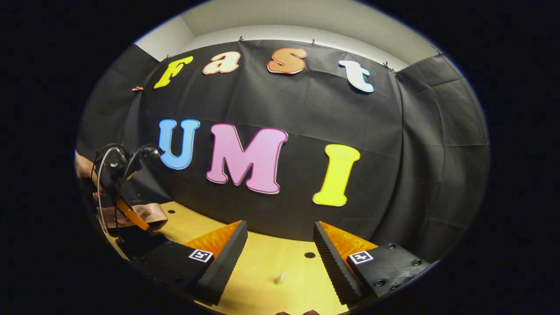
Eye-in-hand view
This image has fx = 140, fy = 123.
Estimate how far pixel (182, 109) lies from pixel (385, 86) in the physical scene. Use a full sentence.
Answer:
The distance of pixel (385, 86) from pixel (182, 109) is about 45.4 inches.
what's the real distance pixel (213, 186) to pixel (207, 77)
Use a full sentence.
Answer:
The distance of pixel (213, 186) from pixel (207, 77) is about 26.9 inches.
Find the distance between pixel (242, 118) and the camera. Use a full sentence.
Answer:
The camera is separated from pixel (242, 118) by 22.7 inches.
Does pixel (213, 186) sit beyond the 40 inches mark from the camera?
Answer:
no
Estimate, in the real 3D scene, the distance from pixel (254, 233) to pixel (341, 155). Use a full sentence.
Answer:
Pixel (254, 233) and pixel (341, 155) are 25.6 inches apart.
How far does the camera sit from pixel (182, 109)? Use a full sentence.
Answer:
The range from the camera to pixel (182, 109) is 22.8 inches.
